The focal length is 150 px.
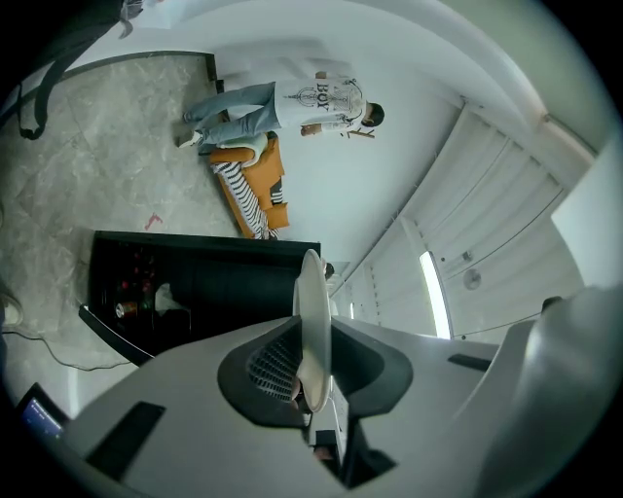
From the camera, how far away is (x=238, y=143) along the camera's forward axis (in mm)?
976

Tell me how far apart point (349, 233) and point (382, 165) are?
1538 millimetres

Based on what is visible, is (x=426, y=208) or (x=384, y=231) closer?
(x=426, y=208)

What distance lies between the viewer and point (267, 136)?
1291 mm

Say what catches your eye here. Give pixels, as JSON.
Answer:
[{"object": "fridge", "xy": [234, 283]}]

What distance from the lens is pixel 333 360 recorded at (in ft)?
0.277

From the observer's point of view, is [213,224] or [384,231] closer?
[213,224]

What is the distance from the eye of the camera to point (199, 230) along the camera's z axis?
119.1 cm

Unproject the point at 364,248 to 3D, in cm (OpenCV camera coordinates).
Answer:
(131.1, 7.0, 348.7)

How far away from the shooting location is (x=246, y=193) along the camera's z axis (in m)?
1.408

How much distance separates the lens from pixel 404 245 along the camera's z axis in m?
2.474

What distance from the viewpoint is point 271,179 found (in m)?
1.535

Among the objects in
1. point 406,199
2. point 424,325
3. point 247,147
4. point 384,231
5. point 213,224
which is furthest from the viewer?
point 384,231

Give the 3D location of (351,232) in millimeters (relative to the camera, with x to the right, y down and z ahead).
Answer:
(852, -268, 3004)

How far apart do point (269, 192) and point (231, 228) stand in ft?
2.255

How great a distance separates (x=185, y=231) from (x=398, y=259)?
3.235 metres

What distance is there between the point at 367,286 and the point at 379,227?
64.12 inches

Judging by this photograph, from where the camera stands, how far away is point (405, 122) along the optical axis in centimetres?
122.0
